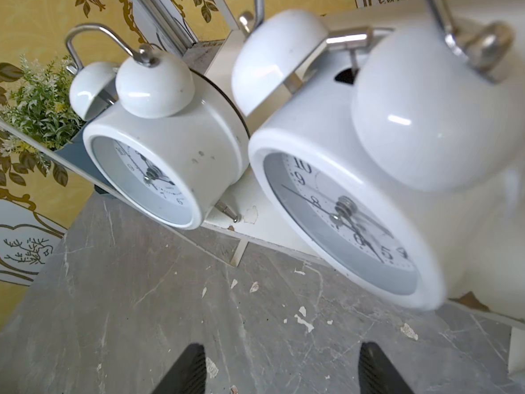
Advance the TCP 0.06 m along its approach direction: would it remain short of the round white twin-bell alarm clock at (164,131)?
yes
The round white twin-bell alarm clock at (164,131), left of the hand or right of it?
left
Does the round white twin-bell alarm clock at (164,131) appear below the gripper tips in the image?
no
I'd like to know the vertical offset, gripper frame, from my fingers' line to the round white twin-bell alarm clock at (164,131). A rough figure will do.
0.04 m up
